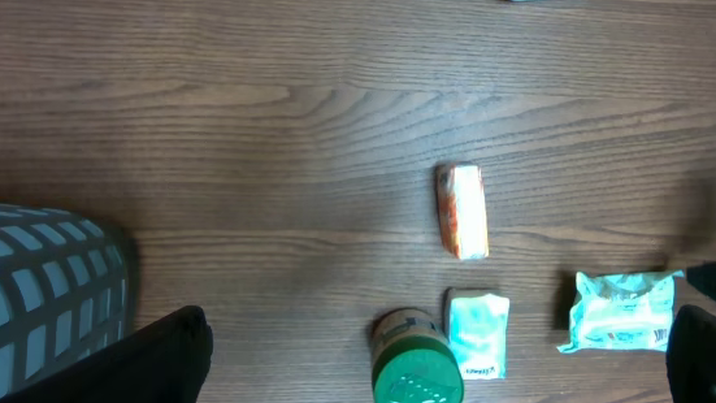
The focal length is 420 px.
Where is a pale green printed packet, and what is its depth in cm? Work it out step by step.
Pixel: (624, 306)
Edge pixels: (619, 274), (621, 348)
Size in pixels = sqrt((621 - 619)^2 + (348 - 274)^2) = 74 px
True size ≈ 6.6 cm
Distance = focal length * true size / size in pixels = 420 * 6.6 / 74 = 37.5 cm
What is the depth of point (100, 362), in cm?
6.6
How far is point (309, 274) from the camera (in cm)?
36.9
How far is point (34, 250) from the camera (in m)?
0.23
